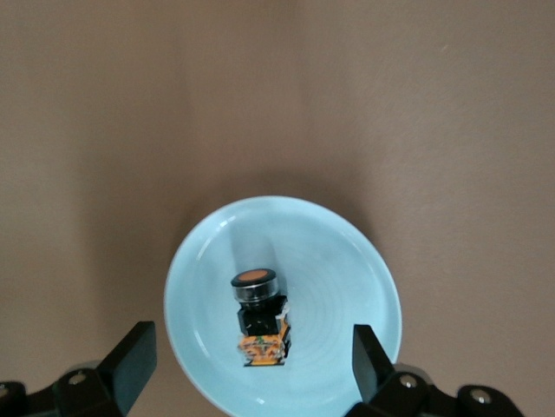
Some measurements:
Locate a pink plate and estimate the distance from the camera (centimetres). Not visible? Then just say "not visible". not visible
